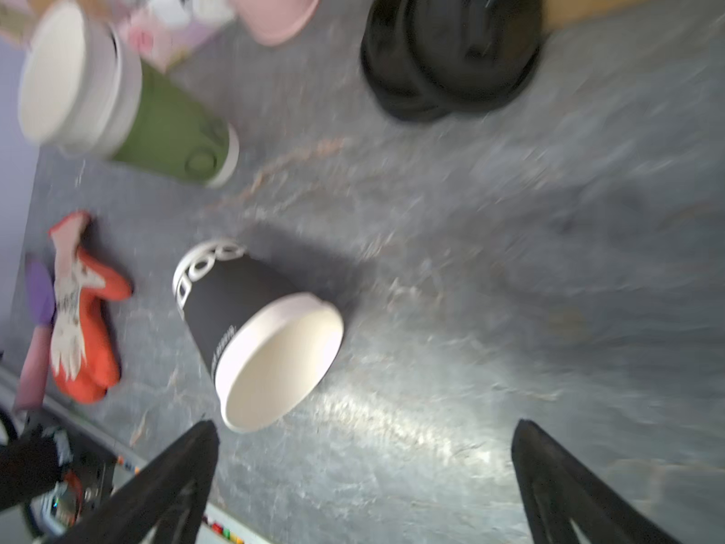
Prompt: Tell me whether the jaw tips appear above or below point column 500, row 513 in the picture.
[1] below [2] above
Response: [2] above

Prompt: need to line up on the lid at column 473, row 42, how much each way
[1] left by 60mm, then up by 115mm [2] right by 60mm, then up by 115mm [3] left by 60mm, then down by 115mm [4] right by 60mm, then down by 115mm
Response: [2] right by 60mm, then up by 115mm

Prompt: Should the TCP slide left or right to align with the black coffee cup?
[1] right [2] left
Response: [2] left

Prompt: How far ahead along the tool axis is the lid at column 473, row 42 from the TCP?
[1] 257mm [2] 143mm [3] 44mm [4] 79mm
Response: [2] 143mm

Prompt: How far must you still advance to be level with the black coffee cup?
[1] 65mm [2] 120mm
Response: [1] 65mm

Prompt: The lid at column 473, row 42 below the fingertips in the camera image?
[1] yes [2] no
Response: [2] no

